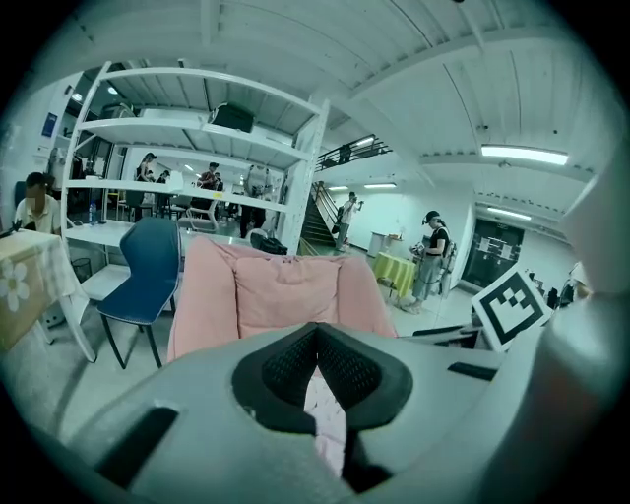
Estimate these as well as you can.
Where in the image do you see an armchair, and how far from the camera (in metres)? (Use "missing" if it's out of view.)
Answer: column 275, row 285, 0.41 m
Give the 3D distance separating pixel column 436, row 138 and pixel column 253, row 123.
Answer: about 2.77 m
